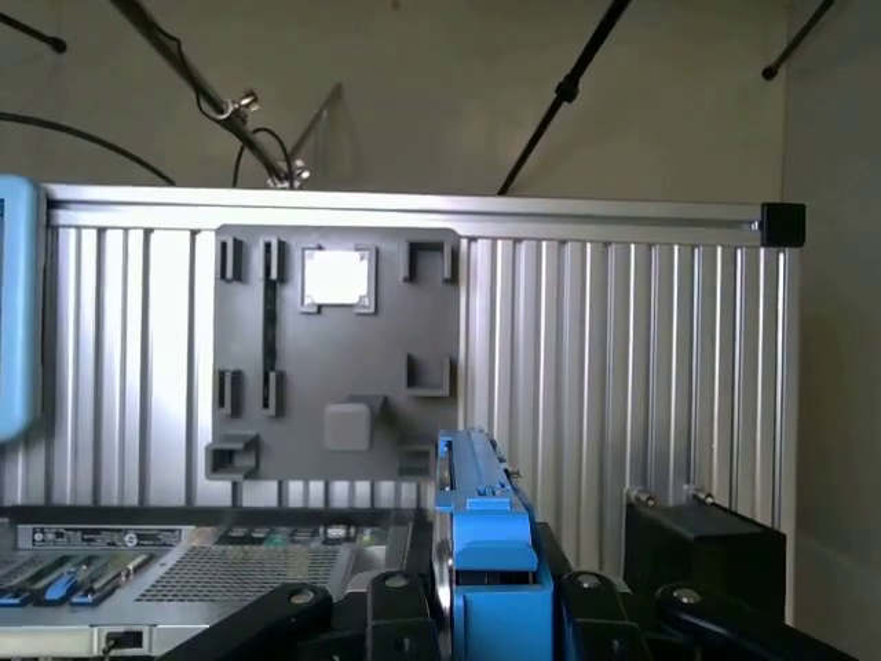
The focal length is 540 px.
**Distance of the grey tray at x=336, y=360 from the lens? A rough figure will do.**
Approximately 46cm.

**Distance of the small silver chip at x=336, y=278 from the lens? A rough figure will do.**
Approximately 45cm.

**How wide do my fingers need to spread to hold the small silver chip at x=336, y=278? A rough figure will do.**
Approximately 6cm.

